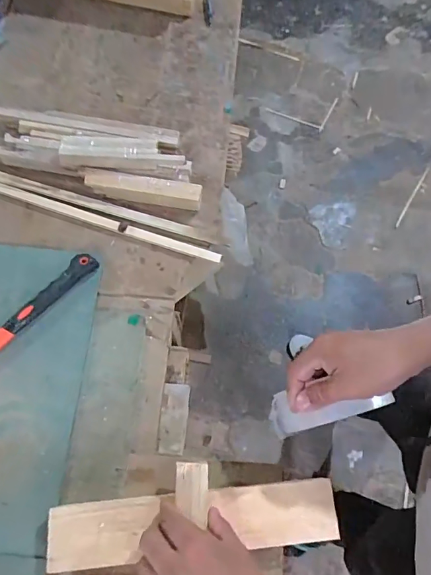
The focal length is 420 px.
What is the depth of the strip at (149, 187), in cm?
61.0
